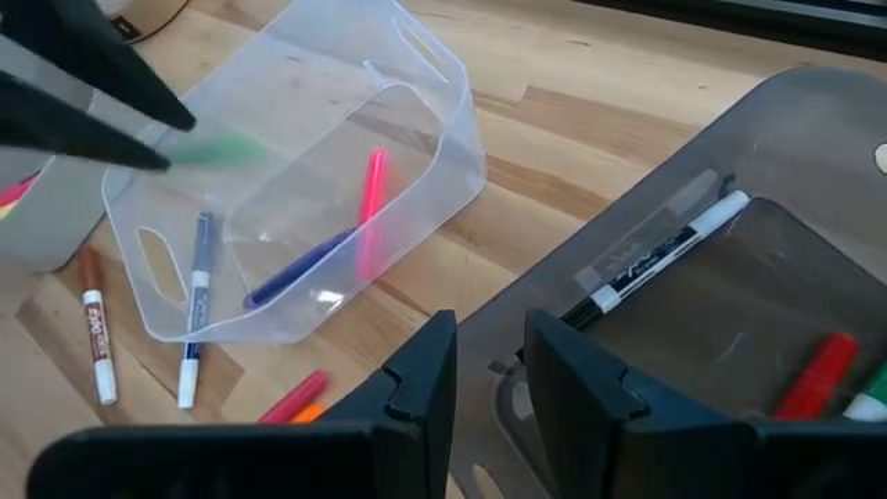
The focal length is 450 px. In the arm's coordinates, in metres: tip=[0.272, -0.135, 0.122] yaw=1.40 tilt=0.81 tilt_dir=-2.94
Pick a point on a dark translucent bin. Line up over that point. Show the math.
Dark translucent bin: at (778, 264)
Going straight down, the gripper lands at: (564, 378)
Gap right in the image ≈ 0.103 m
Gap up in the image ≈ 0.049 m
Image right, in the arm's axes = (cos(yaw), sin(yaw)) = (cos(1.40), sin(1.40)) = (0.170, 0.985)
Image up, in the arm's axes = (-sin(yaw), cos(yaw)) = (-0.985, 0.170)
Move = gap right * image right + gap up * image up = 0.103 * (0.170, 0.985) + 0.049 * (-0.985, 0.170) = (-0.031, 0.110) m
Target = tip + move = (0.272, -0.135) + (-0.031, 0.110) = (0.241, -0.025) m
Distance to move = sqrt((-0.031)^2 + 0.110^2) = 0.114 m
Lined up to begin with (within 0.02 m)? 0.114 >= 0.02, so no
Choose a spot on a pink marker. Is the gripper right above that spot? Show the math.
Pink marker: at (370, 194)
Going straight down, the gripper lands at: (564, 378)
Gap right in the image ≈ -0.109 m
Gap up in the image ≈ 0.116 m
Image right, in the arm's axes = (cos(yaw), sin(yaw)) = (cos(1.40), sin(1.40)) = (0.170, 0.985)
Image up, in the arm's axes = (-sin(yaw), cos(yaw)) = (-0.985, 0.170)
Move = gap right * image right + gap up * image up = -0.109 * (0.170, 0.985) + 0.116 * (-0.985, 0.170) = (-0.133, -0.088) m
Target = tip + move = (0.272, -0.135) + (-0.133, -0.088) = (0.139, -0.223) m
Distance to move = sqrt((-0.133)^2 + (-0.088)^2) = 0.159 m
Lined up (within 0.02 m)? 0.159 >= 0.02, so no
